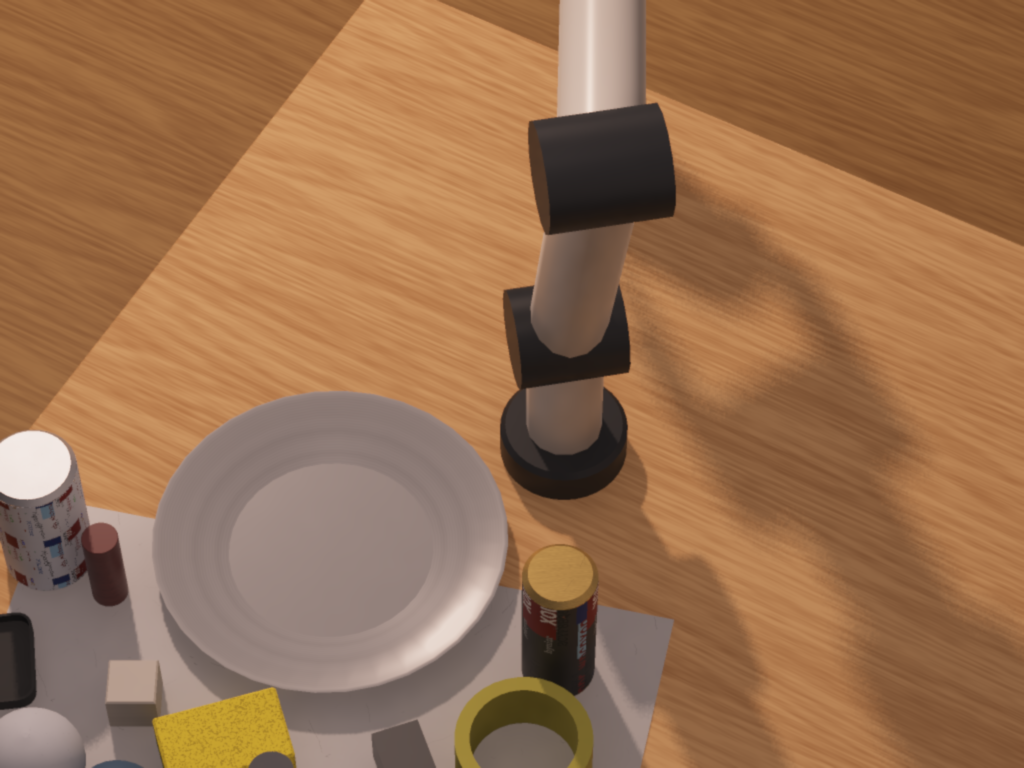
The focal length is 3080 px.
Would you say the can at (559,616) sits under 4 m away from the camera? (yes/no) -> yes
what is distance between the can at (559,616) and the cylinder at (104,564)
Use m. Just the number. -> 0.34
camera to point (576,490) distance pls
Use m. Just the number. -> 2.30
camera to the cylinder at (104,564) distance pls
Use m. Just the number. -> 2.22
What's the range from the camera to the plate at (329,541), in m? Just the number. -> 2.29
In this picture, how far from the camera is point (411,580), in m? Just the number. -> 2.27
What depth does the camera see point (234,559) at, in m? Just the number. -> 2.28
